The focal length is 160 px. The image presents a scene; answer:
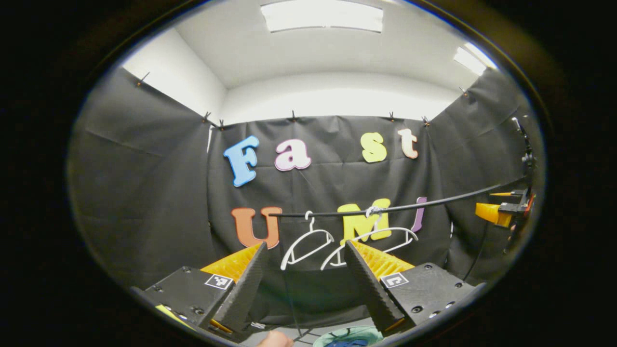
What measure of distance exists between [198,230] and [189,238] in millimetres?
89

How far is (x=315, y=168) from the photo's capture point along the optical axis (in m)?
0.954

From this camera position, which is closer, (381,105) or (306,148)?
(306,148)

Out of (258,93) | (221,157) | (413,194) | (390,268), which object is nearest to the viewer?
(390,268)

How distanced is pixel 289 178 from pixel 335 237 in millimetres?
487

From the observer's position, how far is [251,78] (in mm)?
1949

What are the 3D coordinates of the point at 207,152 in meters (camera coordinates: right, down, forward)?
(-0.739, -0.202, 0.954)

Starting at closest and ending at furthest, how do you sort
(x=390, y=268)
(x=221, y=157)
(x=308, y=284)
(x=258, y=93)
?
(x=390, y=268)
(x=308, y=284)
(x=221, y=157)
(x=258, y=93)

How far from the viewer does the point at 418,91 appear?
5.298ft

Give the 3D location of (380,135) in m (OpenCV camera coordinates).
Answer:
(0.536, -0.337, 1.006)

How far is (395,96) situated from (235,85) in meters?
2.529

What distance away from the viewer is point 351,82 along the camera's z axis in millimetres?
1726

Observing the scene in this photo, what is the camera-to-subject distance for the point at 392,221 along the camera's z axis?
0.803 metres

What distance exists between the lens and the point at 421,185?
0.852 meters

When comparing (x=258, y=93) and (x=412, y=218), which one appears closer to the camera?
(x=412, y=218)

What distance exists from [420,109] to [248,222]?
2399mm

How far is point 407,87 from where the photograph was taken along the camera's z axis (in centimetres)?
165.0

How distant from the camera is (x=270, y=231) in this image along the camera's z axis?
2.744 feet

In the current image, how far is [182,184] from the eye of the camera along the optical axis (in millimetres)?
658

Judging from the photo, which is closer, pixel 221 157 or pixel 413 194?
pixel 413 194

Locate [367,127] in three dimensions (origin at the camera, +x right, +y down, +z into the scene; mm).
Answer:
(445, -413, 1040)

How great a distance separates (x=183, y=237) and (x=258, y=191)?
56.5cm

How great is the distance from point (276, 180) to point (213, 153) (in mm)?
536
